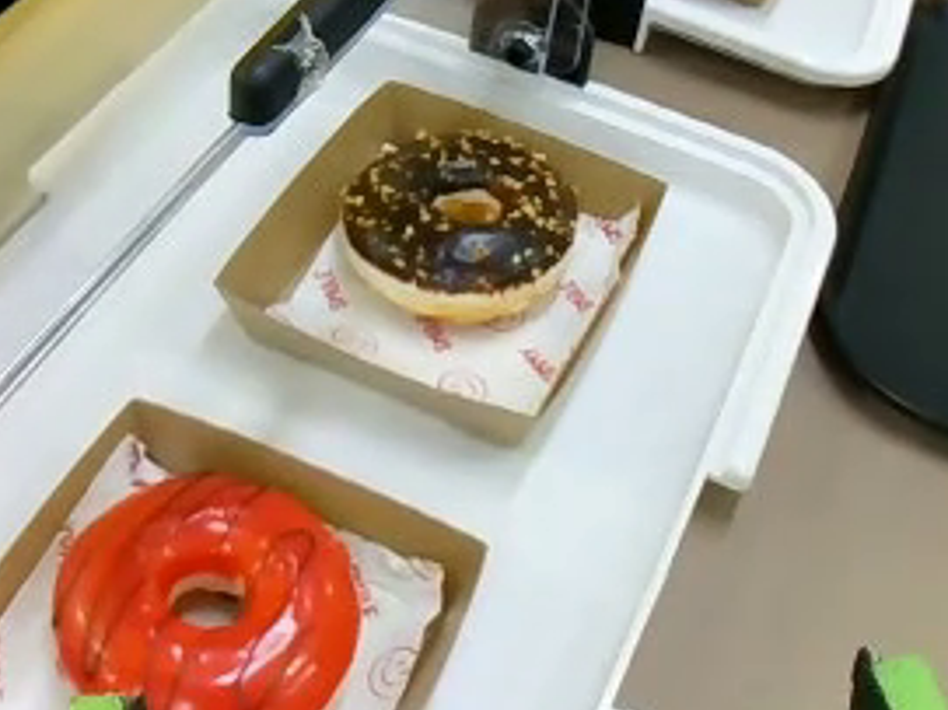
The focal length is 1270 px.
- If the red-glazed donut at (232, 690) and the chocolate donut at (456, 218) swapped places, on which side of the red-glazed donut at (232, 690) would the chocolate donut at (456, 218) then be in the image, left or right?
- left
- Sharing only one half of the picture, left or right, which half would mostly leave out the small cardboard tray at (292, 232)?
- right
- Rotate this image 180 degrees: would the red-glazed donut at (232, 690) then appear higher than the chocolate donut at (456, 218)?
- yes
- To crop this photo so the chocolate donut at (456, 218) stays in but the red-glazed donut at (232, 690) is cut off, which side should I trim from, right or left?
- left
